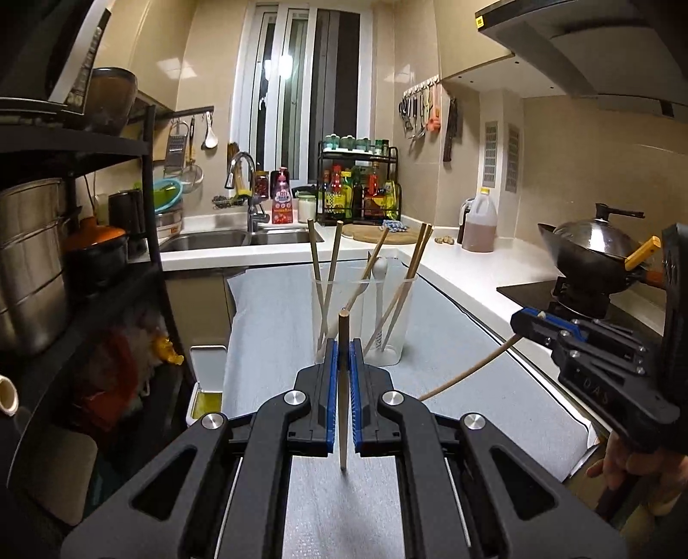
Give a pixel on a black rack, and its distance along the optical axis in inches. 147,181, 23 inches
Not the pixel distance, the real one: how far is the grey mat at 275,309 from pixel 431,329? 13 inches
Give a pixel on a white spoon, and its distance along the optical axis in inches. 380,268, 14 inches
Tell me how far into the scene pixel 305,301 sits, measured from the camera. 24 inches
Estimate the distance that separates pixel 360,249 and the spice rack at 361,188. 21 inches
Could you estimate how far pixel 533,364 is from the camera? 15 inches
